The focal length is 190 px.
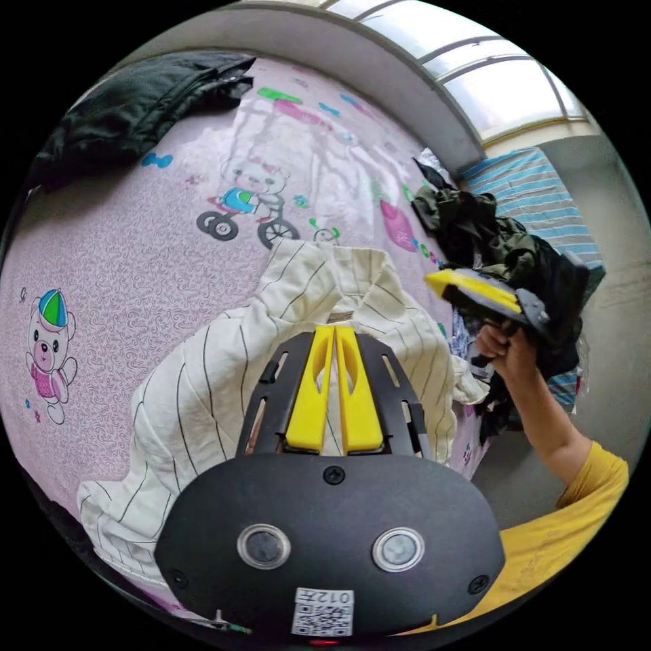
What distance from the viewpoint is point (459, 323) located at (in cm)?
41.4

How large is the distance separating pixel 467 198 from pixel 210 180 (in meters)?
0.595

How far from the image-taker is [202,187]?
14.4 centimetres

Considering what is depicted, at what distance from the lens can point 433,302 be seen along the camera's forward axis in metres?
0.366

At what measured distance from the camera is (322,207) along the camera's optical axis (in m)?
0.231

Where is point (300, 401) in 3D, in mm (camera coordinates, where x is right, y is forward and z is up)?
(-12, 74, -29)

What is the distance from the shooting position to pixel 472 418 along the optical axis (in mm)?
475

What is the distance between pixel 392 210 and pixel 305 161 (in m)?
0.199

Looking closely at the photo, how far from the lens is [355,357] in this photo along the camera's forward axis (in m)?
0.096

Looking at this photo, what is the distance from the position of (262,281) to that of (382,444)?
16.3 cm

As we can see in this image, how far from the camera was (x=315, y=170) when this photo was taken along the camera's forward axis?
235 millimetres

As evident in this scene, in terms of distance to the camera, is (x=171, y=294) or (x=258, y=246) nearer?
(x=171, y=294)

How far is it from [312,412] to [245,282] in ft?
0.469

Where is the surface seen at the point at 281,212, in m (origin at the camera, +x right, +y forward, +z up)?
(-0.056, 0.196, 0.140)

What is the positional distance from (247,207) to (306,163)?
0.149m

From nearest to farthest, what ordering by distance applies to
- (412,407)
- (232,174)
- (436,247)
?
(412,407), (232,174), (436,247)

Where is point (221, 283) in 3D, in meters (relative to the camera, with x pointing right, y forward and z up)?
(-0.097, 0.153, 0.043)

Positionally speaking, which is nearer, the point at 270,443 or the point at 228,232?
the point at 270,443

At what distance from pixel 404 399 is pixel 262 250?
7.20 inches

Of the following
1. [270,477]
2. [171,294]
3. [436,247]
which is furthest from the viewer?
[436,247]

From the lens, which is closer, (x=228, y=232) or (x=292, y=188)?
(x=228, y=232)

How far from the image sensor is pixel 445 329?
0.387 metres

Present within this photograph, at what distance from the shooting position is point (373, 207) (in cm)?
29.8
